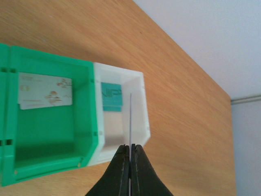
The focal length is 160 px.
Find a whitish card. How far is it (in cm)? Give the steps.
Position in the image: (44, 90)
Endpoints: (44, 75), (44, 107)
Apparent span = 107 - 75 = 32 px
Actual span ≈ 5.9 cm
Distance from the camera = focal length × actual span / apparent span = 160 × 5.9 / 32 = 29.5 cm
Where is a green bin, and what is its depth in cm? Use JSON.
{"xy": [49, 130], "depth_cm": 28.3}
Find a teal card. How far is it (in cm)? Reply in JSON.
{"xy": [111, 96], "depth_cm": 37.2}
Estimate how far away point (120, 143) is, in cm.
37.2
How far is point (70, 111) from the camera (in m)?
0.31
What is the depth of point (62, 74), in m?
0.29
